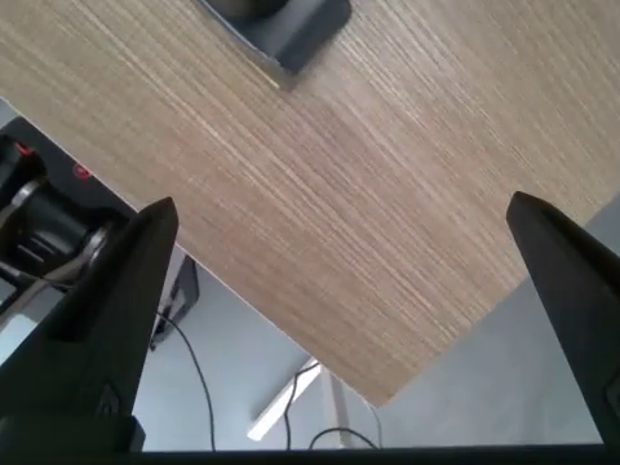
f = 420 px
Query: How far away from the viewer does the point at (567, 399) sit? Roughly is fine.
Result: Approx. 122 cm.
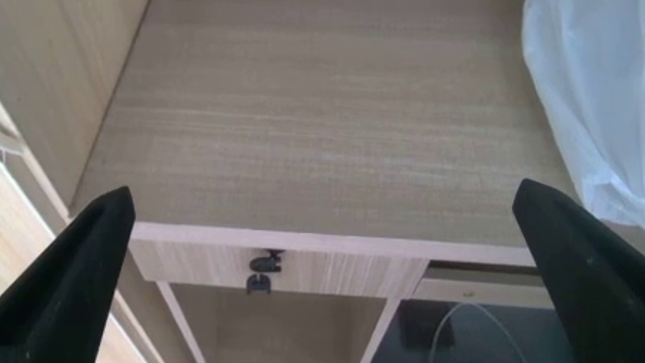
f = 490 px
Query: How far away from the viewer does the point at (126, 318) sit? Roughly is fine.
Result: Approx. 57 cm.
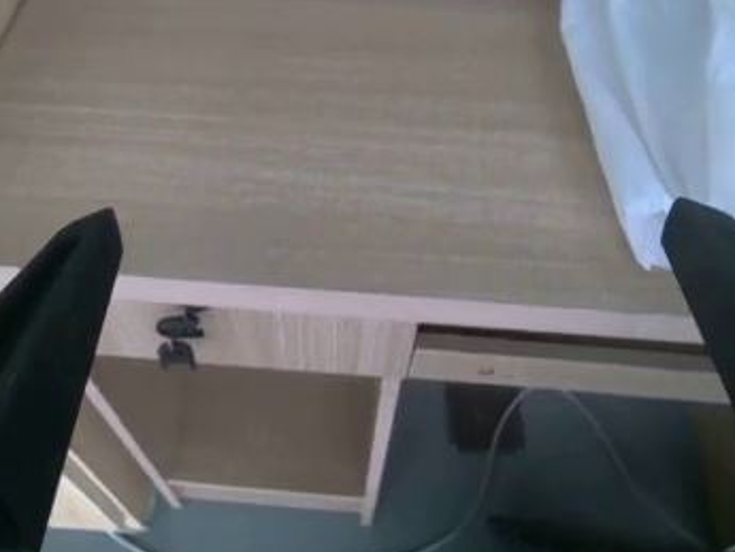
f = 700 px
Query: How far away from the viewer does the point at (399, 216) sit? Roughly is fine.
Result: Approx. 42 cm.
